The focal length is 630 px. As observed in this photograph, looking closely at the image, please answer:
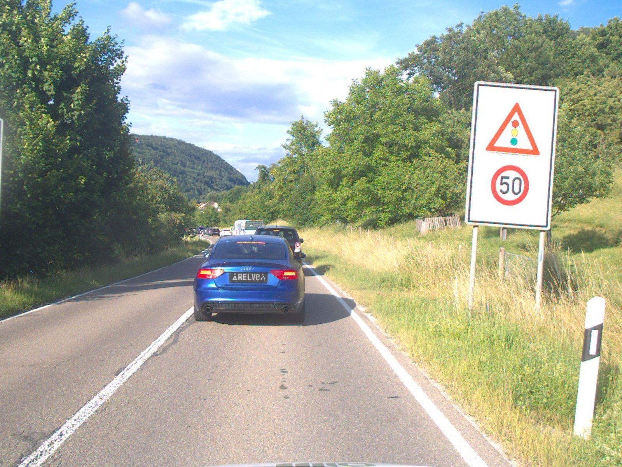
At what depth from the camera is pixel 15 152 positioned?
14.9 meters

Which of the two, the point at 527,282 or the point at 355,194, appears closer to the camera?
the point at 527,282

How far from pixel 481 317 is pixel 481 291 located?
3.17 m

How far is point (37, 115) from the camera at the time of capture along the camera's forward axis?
15674 mm

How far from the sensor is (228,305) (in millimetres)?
9414

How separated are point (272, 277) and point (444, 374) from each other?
11.6ft

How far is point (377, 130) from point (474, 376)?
40.4 m

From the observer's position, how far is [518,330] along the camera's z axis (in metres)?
8.70

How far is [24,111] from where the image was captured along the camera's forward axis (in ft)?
55.0

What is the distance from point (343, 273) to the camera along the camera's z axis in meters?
19.6

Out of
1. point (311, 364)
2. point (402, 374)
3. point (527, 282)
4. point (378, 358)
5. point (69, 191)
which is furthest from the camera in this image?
point (69, 191)

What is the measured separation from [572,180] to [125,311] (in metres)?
14.4

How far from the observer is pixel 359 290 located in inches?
623

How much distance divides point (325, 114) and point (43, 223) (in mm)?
33739

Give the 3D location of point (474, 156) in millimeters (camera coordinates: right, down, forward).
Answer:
(2429, -1086, 9399)

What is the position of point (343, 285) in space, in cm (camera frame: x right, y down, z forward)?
(87, 136, 1715)

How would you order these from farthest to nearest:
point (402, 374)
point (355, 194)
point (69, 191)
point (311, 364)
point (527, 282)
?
point (355, 194)
point (69, 191)
point (527, 282)
point (311, 364)
point (402, 374)

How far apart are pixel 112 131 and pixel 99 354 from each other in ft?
43.4

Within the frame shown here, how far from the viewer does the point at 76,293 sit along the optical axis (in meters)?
14.1

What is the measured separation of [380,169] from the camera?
4623 centimetres

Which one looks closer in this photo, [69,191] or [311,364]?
[311,364]

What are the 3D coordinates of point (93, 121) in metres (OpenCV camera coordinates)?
(-6.38, -3.14, 18.26)

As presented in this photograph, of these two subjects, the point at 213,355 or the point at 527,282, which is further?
the point at 527,282
